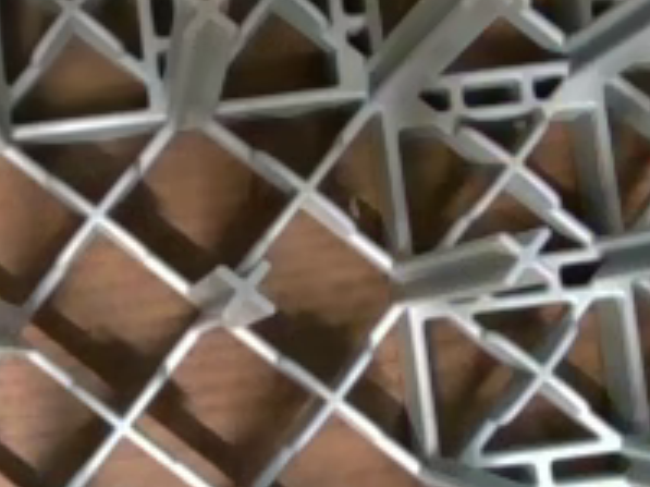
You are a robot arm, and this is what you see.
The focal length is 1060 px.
From where the picture was taken, the spot at pixel (556, 168) is about 29.9 centimetres away.
From the lens, the spot at pixel (596, 191) is about 29.6 centimetres away.
The spot at pixel (276, 266) lies at roughly 28.5 centimetres from the camera.
The spot at pixel (589, 223) sits 29.9 centimetres from the camera.
In camera coordinates, the spot at pixel (400, 50) has a depth of 26.2 centimetres.
